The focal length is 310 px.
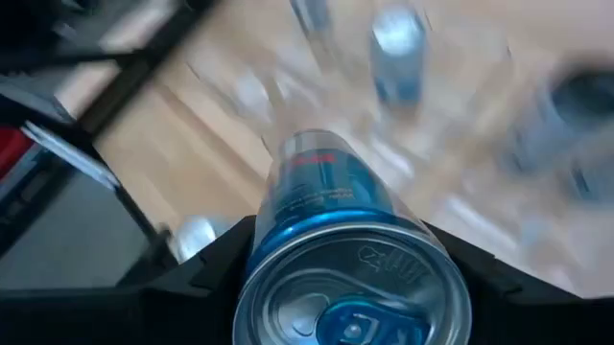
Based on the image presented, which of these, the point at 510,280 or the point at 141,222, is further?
the point at 141,222

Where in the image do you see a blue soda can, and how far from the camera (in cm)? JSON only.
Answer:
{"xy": [350, 278], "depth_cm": 7.0}

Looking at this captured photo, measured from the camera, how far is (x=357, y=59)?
1.579 ft

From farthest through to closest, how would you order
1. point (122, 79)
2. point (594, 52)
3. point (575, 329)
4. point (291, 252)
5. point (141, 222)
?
point (122, 79)
point (141, 222)
point (594, 52)
point (291, 252)
point (575, 329)

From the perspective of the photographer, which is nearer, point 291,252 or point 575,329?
point 575,329

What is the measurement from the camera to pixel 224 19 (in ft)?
1.95

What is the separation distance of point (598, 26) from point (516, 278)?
50.4 centimetres

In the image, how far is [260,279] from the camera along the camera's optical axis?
67 mm

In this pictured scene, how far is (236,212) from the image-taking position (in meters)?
0.47

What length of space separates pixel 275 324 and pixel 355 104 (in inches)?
16.63

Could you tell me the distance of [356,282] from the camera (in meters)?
0.07

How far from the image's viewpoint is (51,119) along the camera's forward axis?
53.8 cm

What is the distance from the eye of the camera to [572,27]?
39.9 cm

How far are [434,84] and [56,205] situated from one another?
1.84m

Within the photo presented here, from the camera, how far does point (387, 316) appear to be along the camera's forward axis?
7.1cm

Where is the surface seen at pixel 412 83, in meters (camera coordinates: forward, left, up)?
(0.390, -0.131, 0.114)

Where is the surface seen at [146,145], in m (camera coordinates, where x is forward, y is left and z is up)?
(0.565, 0.295, 0.054)

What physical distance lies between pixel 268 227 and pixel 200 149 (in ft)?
1.60
